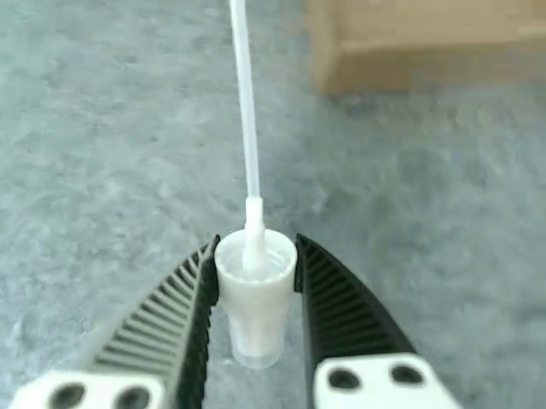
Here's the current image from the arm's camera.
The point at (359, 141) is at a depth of 0.195 m.
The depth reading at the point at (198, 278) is 0.110 m.
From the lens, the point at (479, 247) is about 0.191 m away.
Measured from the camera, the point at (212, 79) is 0.198 m away.
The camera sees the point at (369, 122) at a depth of 0.195 m.
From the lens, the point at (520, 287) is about 0.190 m away.
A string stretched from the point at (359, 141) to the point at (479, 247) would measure 0.079 m.
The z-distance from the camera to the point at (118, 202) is 0.195 m.
